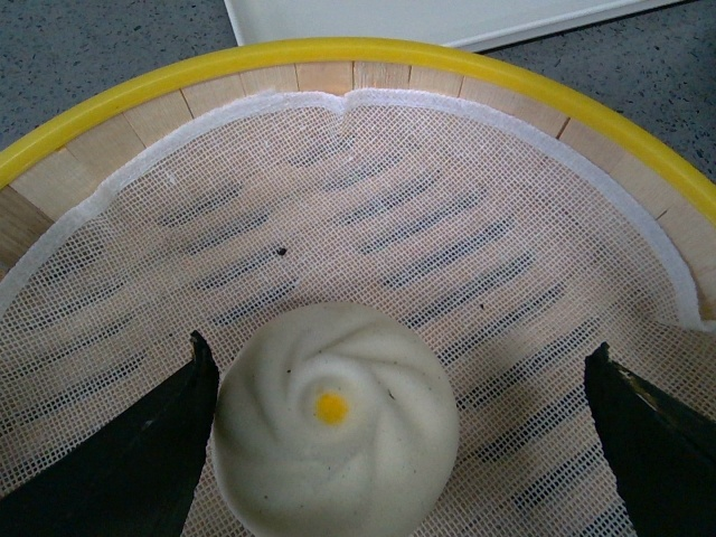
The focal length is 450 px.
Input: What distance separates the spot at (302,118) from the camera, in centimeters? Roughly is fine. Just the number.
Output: 14
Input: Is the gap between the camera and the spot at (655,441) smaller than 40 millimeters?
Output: no
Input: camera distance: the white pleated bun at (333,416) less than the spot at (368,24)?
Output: yes
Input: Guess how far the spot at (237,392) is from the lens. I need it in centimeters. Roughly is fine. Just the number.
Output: 9
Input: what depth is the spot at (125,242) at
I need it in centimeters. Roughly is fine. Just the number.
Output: 14
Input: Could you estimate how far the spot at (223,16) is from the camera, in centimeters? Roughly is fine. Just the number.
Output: 23
